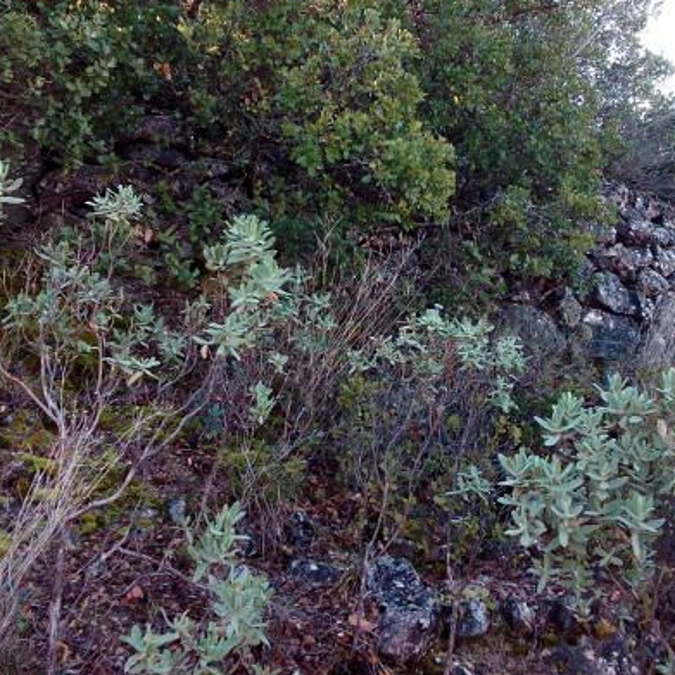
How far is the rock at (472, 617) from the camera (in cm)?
370.1
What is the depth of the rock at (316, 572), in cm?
384.0
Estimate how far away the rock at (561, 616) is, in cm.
388.7
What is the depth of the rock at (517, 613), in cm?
380.9
